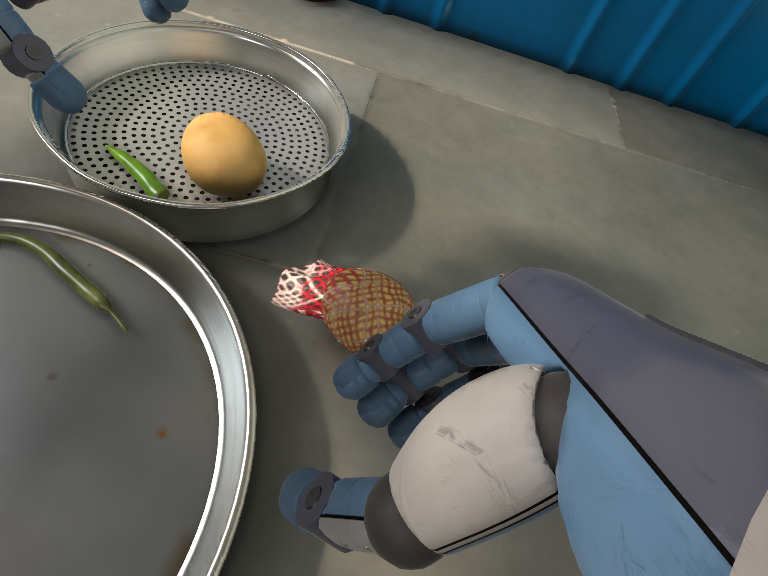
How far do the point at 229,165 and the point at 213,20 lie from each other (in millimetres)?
305

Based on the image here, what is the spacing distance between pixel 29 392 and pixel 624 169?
57.7 centimetres

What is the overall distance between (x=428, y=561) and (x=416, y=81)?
537 mm

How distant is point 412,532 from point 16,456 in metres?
0.248

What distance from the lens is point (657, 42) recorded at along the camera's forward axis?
0.591 meters

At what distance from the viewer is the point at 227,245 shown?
0.347 meters

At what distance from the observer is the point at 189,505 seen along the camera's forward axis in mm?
242

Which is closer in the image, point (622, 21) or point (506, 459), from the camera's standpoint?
point (506, 459)

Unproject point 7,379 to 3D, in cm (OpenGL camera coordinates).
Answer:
(-20.8, -5.1, -25.8)

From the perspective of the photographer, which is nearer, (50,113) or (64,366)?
(64,366)

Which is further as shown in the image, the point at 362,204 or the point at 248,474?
the point at 362,204

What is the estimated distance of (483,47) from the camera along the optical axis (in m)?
0.627

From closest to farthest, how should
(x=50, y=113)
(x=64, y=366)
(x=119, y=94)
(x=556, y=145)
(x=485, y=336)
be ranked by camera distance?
(x=485, y=336) < (x=64, y=366) < (x=50, y=113) < (x=119, y=94) < (x=556, y=145)

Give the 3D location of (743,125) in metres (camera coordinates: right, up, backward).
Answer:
(0.508, 0.230, -0.658)

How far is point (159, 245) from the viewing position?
0.998 ft

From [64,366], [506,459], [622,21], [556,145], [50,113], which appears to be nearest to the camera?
[506,459]

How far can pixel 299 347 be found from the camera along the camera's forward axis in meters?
0.312

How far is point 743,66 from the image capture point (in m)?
0.600

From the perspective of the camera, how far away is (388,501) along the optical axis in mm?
91

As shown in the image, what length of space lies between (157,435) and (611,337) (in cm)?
25.5

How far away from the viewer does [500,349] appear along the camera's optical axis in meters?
0.102

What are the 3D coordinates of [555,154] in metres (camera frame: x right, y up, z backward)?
(0.190, 0.148, -0.516)

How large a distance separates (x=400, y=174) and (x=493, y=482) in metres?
0.388
